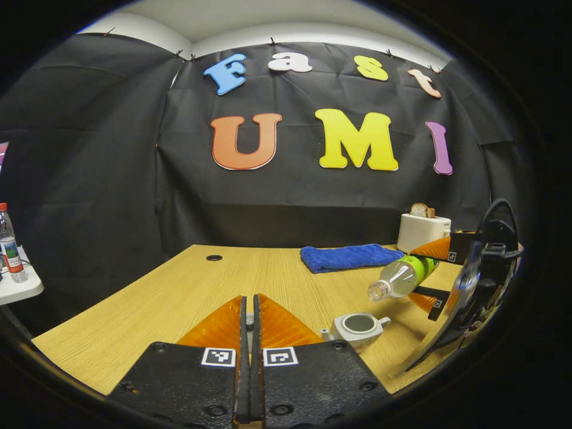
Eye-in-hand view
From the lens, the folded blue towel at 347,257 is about 55 cm away.
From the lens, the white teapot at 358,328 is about 19 cm away.
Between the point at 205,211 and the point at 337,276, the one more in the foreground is the point at 337,276.
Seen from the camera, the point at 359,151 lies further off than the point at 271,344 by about 62 cm.
